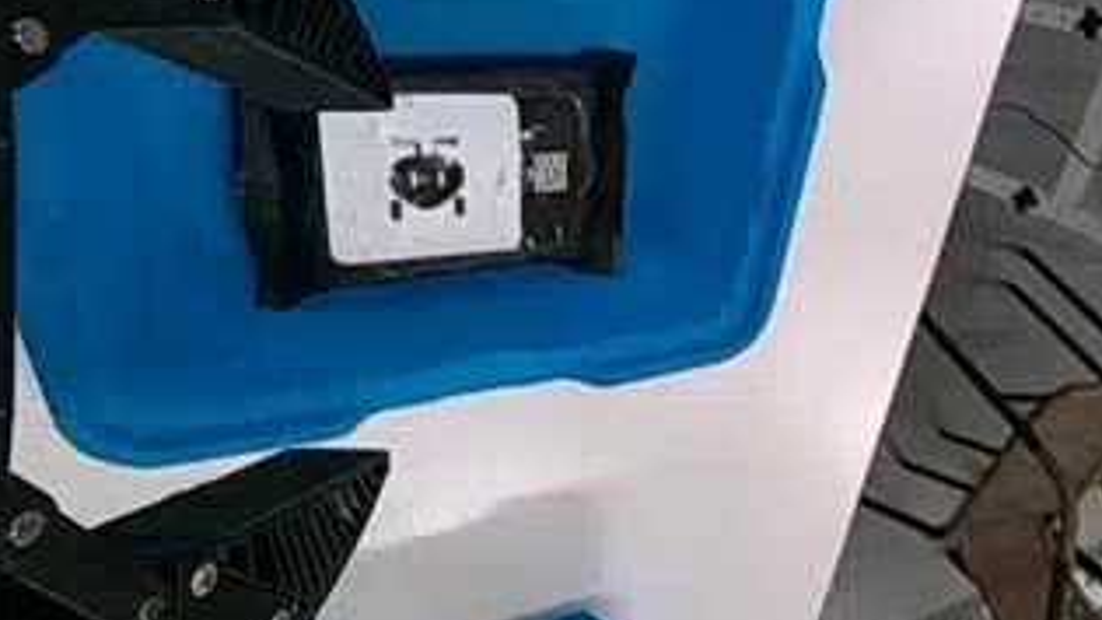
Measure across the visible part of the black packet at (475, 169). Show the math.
Real size ≈ 13.4 cm
Edges: (242, 193), (625, 155)
Size in pixels = √((625 - 242)² + (193 - 155)²) = 385 px
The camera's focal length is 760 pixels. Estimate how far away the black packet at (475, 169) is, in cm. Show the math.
Distance = focal length × real size / size in pixels = 760 × 13.4 / 385 = 26.5 cm
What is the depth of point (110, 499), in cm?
29.9
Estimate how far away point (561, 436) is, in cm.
39.5
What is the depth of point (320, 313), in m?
0.27
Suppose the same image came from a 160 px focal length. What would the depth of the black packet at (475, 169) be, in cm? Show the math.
Distance = focal length × real size / size in pixels = 160 × 13.4 / 385 = 5.6 cm
